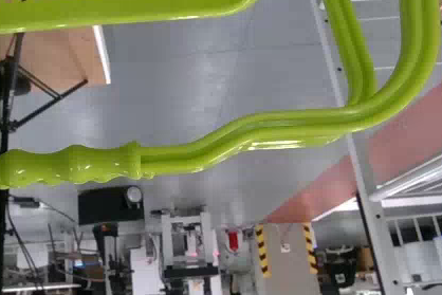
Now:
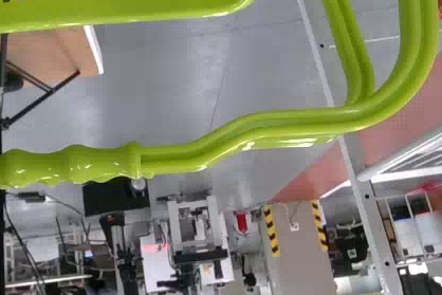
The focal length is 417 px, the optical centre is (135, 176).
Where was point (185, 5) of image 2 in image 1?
moved
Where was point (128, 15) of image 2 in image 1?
moved
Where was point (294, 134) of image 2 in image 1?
moved
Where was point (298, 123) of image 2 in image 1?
moved
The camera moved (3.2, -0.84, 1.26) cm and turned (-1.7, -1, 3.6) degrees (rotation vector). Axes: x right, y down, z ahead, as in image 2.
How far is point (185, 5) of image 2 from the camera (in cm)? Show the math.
Same point in image 1: it moved, so can't triangulate
Estimated depth ≈ 34.8 cm
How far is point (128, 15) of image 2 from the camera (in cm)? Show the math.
Same point in image 1: it moved, so can't triangulate
Estimated depth ≈ 35.1 cm
